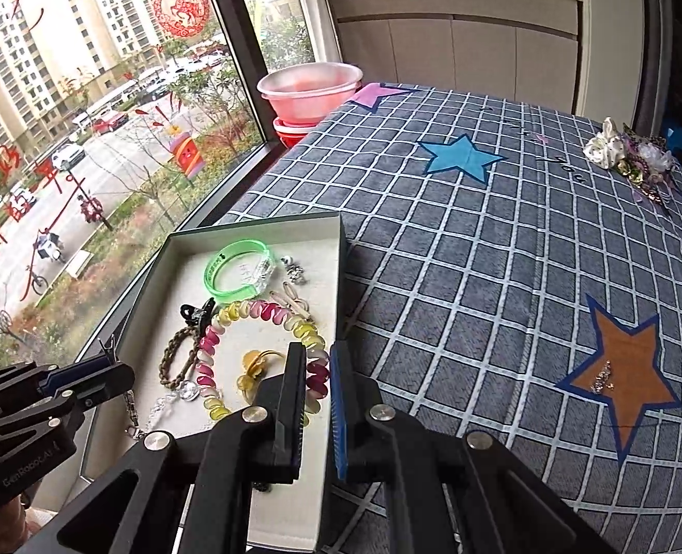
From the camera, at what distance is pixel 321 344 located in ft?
0.430

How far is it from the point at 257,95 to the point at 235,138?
21.4 centimetres

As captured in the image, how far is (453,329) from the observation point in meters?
0.250

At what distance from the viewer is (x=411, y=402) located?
0.218 metres

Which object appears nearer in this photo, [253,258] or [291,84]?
[253,258]

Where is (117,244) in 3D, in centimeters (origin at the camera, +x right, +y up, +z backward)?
(-70.8, 10.4, -82.6)

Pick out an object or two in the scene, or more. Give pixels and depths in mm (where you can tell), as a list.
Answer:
- grey checked tablecloth [503, 256]: 285 mm
- tray [323, 281]: 299 mm
- small silver trinket [601, 376]

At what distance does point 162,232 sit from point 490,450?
1.155 meters

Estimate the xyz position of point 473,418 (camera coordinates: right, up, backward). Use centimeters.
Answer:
(9.8, -10.3, -20.1)

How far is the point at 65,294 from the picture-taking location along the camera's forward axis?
2.237 feet

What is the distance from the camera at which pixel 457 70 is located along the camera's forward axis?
1.155 meters

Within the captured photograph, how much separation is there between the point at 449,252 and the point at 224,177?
1125 millimetres

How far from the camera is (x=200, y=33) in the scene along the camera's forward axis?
826 mm

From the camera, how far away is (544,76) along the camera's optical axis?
0.966 meters

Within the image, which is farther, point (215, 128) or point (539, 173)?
point (215, 128)

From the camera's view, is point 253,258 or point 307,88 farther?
point 307,88

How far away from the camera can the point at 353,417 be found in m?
0.080

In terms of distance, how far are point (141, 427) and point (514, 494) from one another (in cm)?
29.1
